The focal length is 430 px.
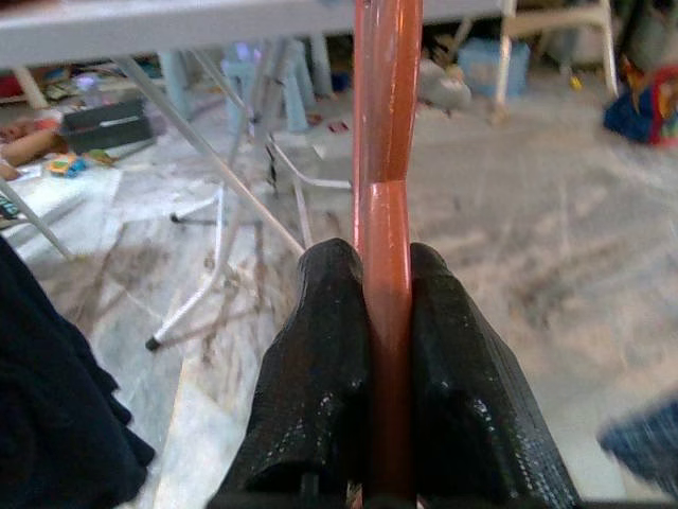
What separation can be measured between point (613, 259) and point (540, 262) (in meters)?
0.193

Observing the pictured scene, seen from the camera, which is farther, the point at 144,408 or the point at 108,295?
the point at 108,295

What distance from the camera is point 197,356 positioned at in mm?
1013

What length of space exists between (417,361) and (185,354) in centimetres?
105.2

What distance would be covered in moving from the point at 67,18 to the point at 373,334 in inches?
21.80

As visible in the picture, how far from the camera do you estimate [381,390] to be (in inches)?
2.60

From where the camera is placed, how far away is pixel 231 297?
1.136 meters

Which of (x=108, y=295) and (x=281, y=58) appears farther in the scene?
(x=108, y=295)

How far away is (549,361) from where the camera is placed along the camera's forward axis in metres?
0.925

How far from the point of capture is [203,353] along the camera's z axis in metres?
1.016

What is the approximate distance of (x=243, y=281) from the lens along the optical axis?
1.174 metres

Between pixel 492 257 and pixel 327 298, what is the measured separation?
1.162m

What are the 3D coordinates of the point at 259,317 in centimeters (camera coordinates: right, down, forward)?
(-20.5, 16.9, 107.9)

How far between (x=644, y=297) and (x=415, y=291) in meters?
1.211

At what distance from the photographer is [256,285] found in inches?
45.52

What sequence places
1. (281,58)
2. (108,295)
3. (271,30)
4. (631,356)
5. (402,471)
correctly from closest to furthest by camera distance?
(402,471) < (271,30) < (281,58) < (631,356) < (108,295)

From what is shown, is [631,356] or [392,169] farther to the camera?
[631,356]

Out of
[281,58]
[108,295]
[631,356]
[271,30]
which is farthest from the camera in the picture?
[108,295]

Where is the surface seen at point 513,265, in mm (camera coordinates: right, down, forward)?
(453, 41, 1132)

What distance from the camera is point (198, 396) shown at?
0.939 meters

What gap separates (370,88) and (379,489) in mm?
65

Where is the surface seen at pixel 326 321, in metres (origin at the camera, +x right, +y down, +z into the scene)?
(-0.002, 0.011, 0.065)

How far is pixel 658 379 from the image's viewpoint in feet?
2.918
